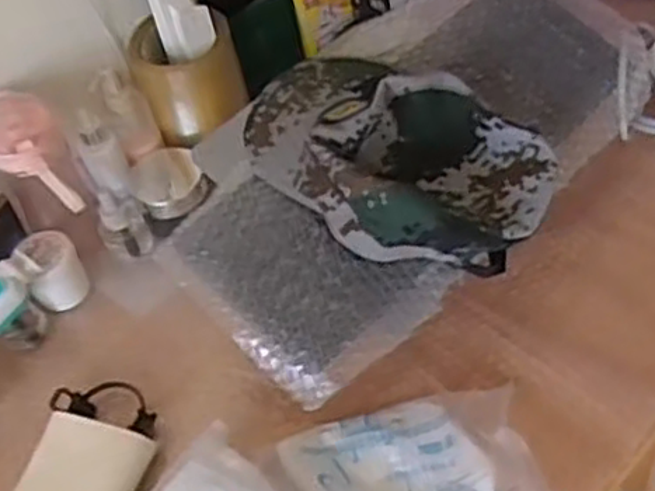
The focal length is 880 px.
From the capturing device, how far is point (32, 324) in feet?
2.822

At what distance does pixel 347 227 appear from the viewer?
713 mm

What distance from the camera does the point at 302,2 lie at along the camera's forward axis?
38.09 inches

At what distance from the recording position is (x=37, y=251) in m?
0.844

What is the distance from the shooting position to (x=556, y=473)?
0.707m

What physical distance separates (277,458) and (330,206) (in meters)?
0.210

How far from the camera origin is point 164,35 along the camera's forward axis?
2.883 ft

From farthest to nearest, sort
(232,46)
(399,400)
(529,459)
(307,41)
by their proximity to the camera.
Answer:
(307,41) > (232,46) > (399,400) > (529,459)

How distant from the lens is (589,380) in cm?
75.6

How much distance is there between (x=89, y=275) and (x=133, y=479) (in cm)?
24.0

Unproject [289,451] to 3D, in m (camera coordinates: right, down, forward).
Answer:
(-0.031, 0.170, 0.732)

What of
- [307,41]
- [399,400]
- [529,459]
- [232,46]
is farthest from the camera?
[307,41]

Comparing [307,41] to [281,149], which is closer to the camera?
[281,149]

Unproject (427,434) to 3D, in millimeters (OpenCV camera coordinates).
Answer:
(83, 157, 726)

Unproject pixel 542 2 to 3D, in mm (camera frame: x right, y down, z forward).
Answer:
(215, -244, 873)

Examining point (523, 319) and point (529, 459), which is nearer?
point (529, 459)

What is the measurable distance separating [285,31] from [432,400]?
44.2 centimetres

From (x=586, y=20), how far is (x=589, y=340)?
0.330 m

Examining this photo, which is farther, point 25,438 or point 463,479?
point 25,438

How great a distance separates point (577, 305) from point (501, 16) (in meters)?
0.290

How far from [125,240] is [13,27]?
0.224 meters

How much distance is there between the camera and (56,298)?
34.02 inches

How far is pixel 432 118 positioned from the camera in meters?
0.768
